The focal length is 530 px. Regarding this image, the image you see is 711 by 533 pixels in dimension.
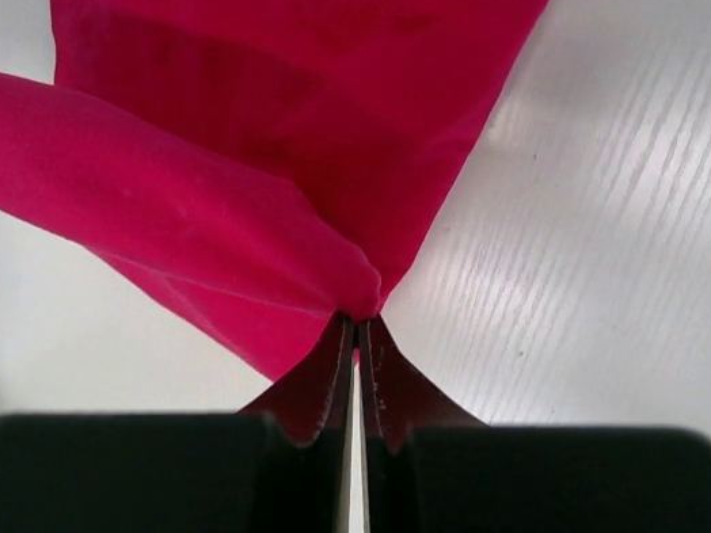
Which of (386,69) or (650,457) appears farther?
(386,69)

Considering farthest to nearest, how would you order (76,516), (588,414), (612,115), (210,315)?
(210,315), (588,414), (612,115), (76,516)

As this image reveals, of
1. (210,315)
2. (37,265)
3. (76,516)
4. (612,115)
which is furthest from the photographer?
(37,265)

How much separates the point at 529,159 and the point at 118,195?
17.3cm

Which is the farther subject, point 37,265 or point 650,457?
point 37,265

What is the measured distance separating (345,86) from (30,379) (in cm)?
38.3

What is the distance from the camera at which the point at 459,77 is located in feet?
0.772

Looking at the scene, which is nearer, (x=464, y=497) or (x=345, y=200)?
(x=464, y=497)

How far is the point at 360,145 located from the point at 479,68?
0.068 m

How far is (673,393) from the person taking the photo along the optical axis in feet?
0.846

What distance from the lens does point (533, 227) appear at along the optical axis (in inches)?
9.88

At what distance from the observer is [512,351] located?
0.278 m

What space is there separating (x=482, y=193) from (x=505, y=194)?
1.1 centimetres

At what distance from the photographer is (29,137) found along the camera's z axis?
0.190 meters

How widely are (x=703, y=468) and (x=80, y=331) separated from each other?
0.441 metres

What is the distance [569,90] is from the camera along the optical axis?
0.728ft

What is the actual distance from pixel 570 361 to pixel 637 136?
116 mm

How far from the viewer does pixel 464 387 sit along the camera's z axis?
0.973 ft

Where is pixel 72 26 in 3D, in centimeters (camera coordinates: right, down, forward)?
(-16.8, -14.2, 30.8)

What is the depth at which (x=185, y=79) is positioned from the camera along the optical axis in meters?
0.293

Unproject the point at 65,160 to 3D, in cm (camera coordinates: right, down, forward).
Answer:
(-10.4, -3.8, 18.9)

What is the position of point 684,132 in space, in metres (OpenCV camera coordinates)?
(0.135, -0.055, 0.212)

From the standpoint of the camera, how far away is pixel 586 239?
0.804 ft
